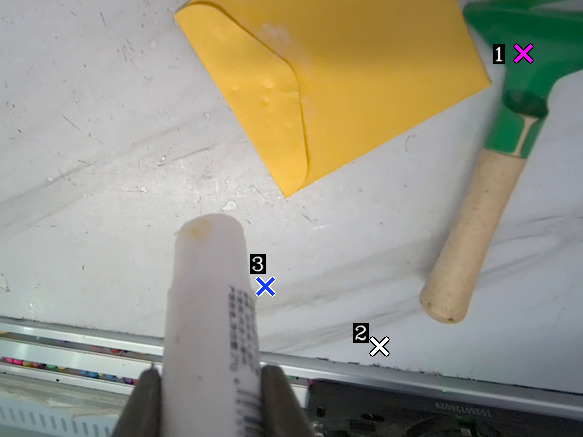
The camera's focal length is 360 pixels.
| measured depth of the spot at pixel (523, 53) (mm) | 181 |
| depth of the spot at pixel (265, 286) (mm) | 246 |
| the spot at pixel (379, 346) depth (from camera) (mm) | 271 |
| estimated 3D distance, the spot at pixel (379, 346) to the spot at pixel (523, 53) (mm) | 178 |
